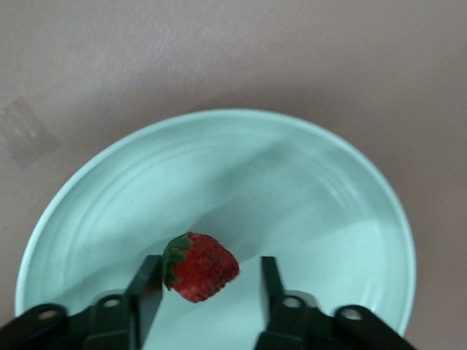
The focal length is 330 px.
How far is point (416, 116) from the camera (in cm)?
18.8
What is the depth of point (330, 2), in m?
0.171
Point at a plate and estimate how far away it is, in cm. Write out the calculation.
Location: (266, 182)
Edge pixels: (34, 229), (409, 229)
Apparent size = 409 - 34 = 375 px
Real size ≈ 17.8 cm
Distance from the camera = focal length * real size / apparent size = 330 * 17.8 / 375 = 15.7 cm
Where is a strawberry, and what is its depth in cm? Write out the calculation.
Location: (199, 266)
Edge pixels: (173, 240), (217, 292)
Apparent size = sqrt((217 - 173)^2 + (292 - 240)^2) = 68 px
Real size ≈ 3.2 cm
Distance from the camera = focal length * real size / apparent size = 330 * 3.2 / 68 = 15.5 cm
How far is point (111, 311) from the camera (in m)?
0.110
